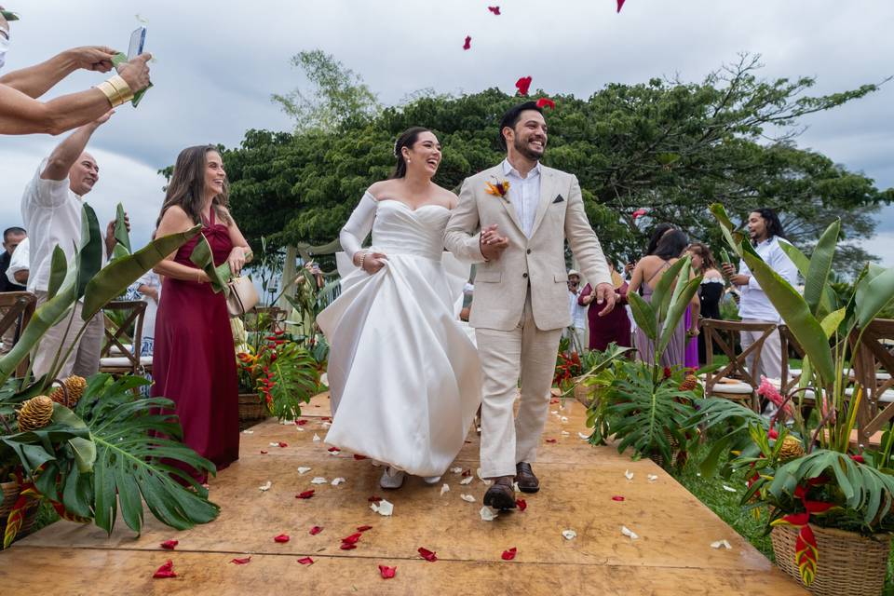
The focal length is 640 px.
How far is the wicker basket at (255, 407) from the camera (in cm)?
544.9
